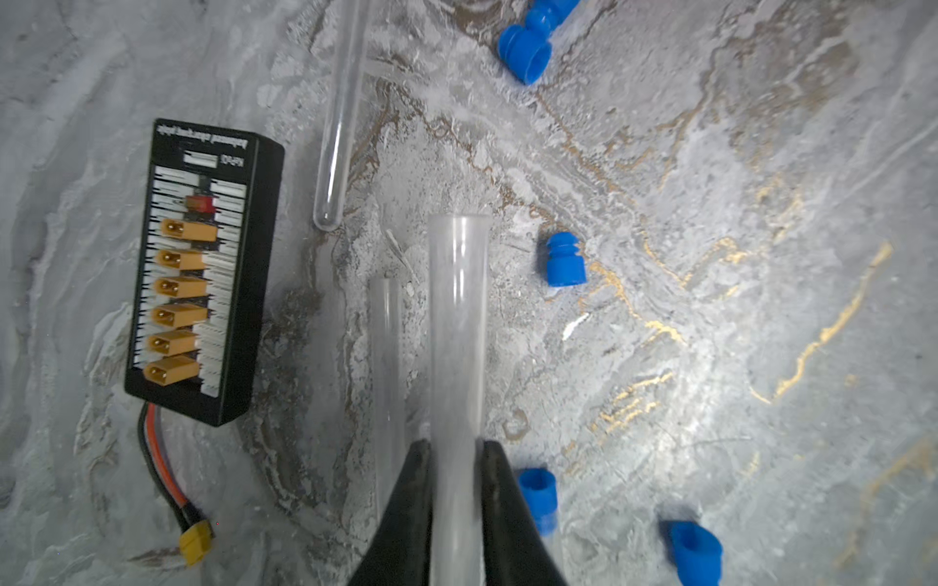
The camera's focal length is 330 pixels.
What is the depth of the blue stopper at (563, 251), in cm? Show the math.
Real span ≈ 2.1 cm
Edges: (560, 232), (568, 285)
Span in the image = √((568 − 560)² + (285 − 232)²) = 54 px
Distance from the camera = focal length × real span / span in the image = 330 × 2.1 / 54 = 12.8 cm
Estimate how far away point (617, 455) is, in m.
0.142
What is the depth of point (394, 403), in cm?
16.6
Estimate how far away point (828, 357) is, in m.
0.125
